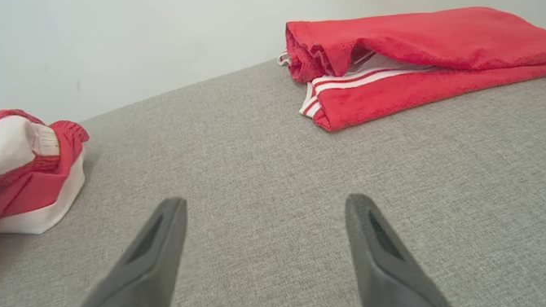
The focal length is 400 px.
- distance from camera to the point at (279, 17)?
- 0.623 meters.
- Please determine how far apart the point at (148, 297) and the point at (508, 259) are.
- 0.163 meters.
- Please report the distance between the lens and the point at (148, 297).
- 0.081 meters.
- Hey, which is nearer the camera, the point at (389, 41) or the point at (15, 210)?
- The point at (15, 210).
